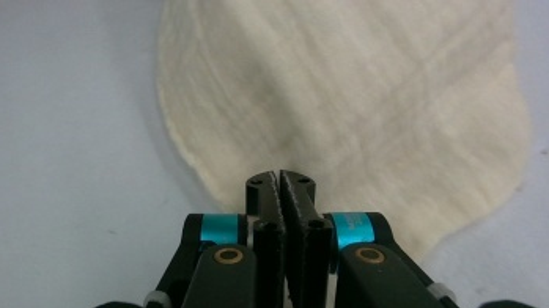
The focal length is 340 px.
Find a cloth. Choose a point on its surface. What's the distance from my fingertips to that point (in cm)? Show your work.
Where the fingertips would meet: at (268, 208), depth ≈ 11.2 cm
Cloth: at (354, 91), depth ≈ 11.5 cm
Forward = object depth − fingertip depth = 11.5 − 11.2 = 0.3 cm
Right of the fingertips ≈ 2.9 cm
Down from the fingertips ≈ -3.9 cm
Total distance = √(forward² + right² + down²) = √(0.3² + 2.9² + (-3.9)²) = 4.9 cm
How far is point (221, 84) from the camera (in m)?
0.13
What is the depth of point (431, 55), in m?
0.12
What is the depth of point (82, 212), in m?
0.12
